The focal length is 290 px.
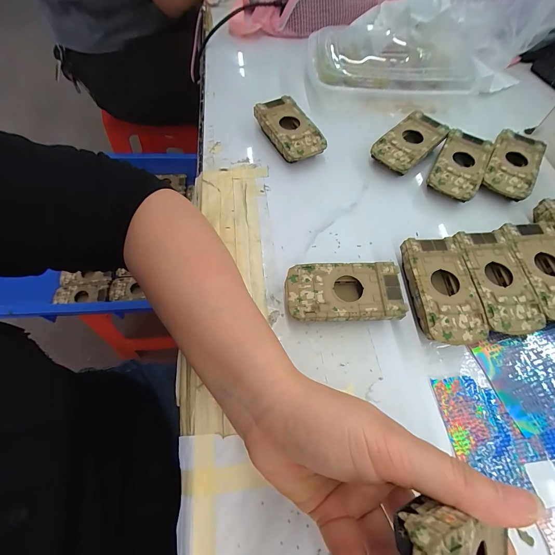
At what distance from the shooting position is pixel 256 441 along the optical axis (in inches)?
6.22

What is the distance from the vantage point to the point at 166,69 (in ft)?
2.183

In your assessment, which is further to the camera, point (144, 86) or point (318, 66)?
point (144, 86)

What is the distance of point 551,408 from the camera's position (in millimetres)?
230

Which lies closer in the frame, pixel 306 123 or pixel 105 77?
pixel 306 123

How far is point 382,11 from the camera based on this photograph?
0.442 metres

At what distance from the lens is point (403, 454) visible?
0.128 metres

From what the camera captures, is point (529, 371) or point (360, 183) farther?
point (360, 183)

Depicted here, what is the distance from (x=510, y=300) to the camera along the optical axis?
250 mm

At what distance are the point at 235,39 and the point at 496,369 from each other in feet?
1.863

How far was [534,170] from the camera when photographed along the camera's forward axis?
0.322m

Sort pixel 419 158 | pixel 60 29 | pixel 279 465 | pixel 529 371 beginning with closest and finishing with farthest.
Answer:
pixel 279 465 < pixel 529 371 < pixel 419 158 < pixel 60 29

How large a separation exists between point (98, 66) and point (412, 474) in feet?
2.931

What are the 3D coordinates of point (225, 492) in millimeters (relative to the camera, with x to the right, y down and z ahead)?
(-35, 146, 200)

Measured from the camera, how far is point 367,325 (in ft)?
0.854

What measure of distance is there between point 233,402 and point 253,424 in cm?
1.8

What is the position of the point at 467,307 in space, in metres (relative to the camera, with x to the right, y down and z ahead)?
(0.158, 0.025, 0.245)

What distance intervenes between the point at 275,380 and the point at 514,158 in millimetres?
373

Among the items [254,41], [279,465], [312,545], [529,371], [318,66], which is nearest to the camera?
[279,465]

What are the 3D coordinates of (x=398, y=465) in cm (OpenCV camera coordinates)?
(5.2, 8.1, 12.6)

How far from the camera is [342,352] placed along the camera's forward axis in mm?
248

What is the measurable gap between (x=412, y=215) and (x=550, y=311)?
14.8 cm

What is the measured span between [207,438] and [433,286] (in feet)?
0.720
